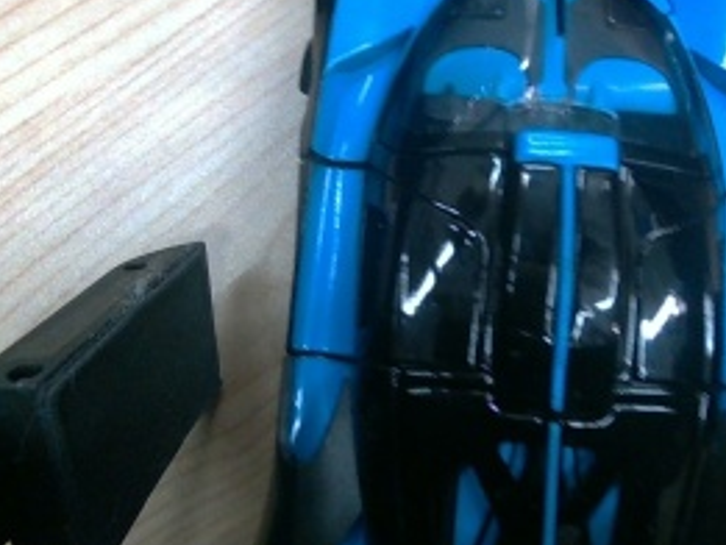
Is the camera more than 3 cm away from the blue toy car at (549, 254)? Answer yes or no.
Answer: Yes.
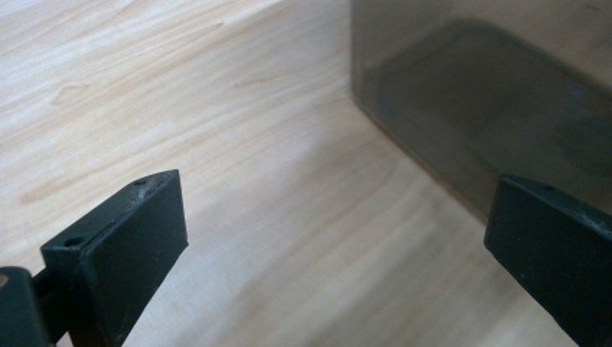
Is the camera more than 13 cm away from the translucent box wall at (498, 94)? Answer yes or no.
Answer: Yes.
